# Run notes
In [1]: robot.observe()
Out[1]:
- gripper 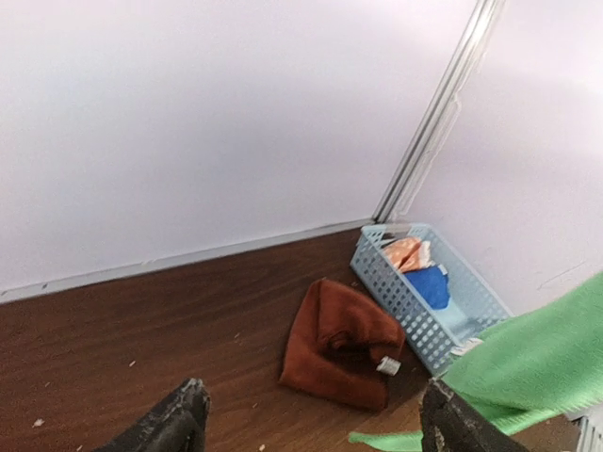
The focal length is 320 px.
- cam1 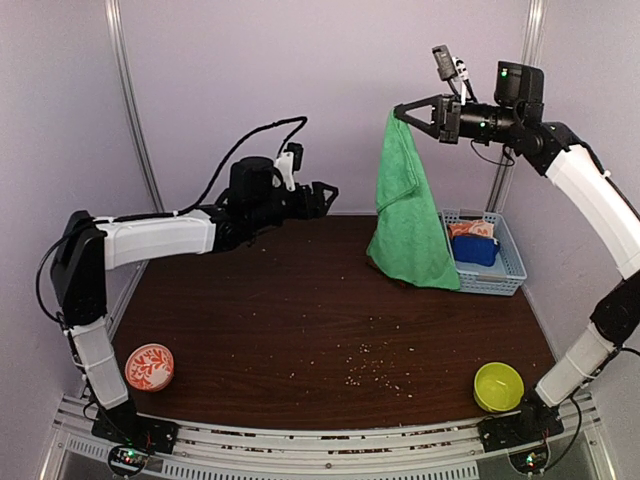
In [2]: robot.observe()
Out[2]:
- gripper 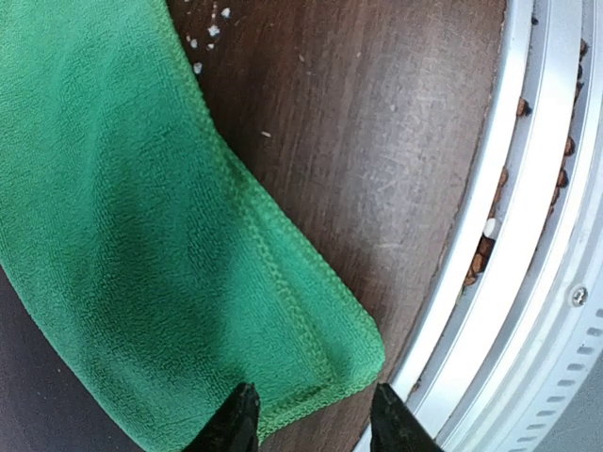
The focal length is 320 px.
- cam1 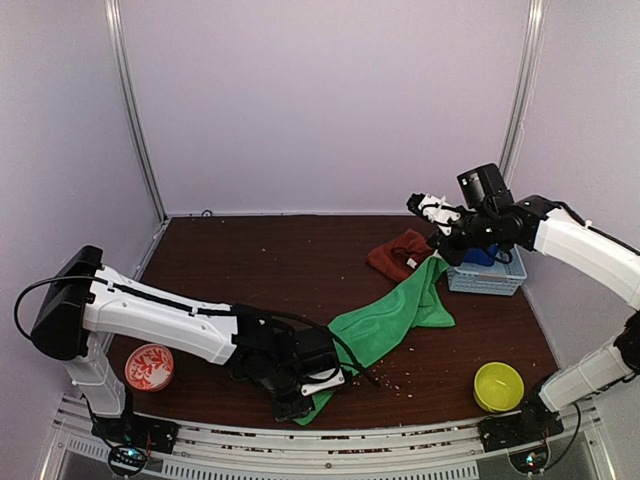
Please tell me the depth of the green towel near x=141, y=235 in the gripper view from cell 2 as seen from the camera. About 105 millimeters
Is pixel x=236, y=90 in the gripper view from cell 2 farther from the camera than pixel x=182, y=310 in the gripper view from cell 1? No
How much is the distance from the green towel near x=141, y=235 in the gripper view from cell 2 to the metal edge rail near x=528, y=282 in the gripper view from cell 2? About 157 millimeters
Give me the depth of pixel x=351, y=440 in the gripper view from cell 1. About 332 millimeters
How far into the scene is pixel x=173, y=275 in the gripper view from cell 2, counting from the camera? About 108 millimeters
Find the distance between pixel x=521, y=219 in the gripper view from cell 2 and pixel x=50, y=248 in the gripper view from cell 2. About 190 millimeters
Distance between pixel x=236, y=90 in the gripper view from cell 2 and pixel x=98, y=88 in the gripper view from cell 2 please About 56 millimeters
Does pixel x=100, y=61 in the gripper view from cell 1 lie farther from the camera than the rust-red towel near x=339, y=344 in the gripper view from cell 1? No
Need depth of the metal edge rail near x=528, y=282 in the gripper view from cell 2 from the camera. About 113 millimeters
